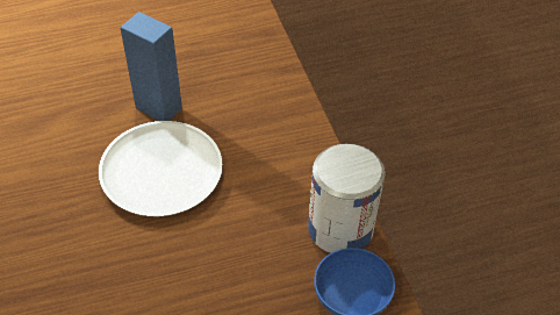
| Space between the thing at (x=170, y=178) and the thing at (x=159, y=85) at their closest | 5 millimeters |
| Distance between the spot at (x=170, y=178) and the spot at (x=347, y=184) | 244 millimeters |
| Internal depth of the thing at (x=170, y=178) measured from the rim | 9 millimeters |
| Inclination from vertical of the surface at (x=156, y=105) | 0° |
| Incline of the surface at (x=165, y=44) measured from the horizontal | 90° |
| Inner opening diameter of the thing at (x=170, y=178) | 141 millimeters |
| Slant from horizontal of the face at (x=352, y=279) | 0° |
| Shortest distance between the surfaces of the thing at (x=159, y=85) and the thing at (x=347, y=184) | 232 millimeters |
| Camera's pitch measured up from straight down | 41° |
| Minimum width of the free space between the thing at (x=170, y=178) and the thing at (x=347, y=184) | 117 millimeters |
